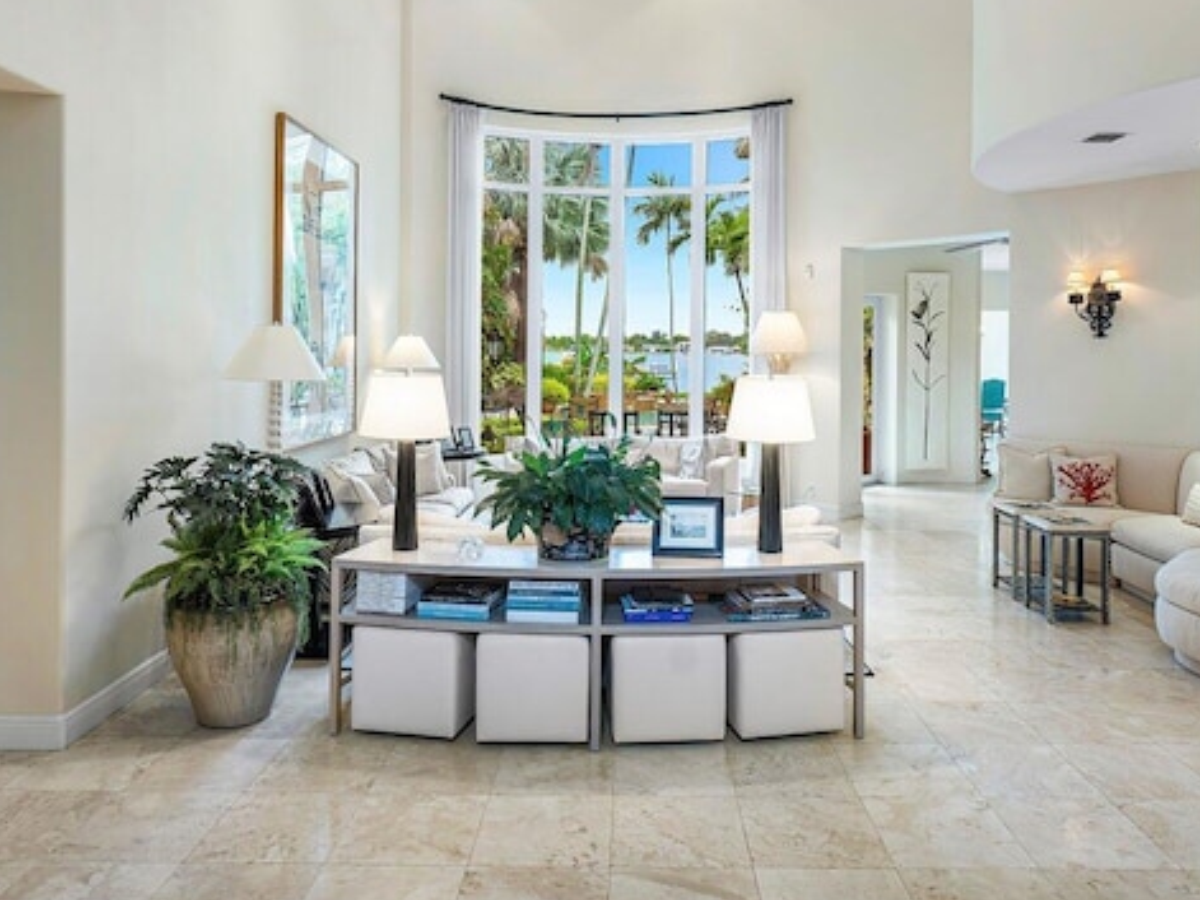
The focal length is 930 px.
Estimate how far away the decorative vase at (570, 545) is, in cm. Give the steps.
Endpoints: (537, 540), (608, 550)
True size ≈ 29.8 cm
Size in pixels = √((608 - 537)² + (550 - 540)²) = 72 px
Depth = focal length · true size / size in pixels = 930 · 29.8 / 72 = 384.9 cm
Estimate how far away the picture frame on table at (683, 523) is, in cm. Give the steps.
Endpoints: (652, 526), (724, 526)
True size ≈ 30.3 cm
Size in pixels = 724 - 652 = 72 px
Depth = focal length · true size / size in pixels = 930 · 30.3 / 72 = 391.4 cm
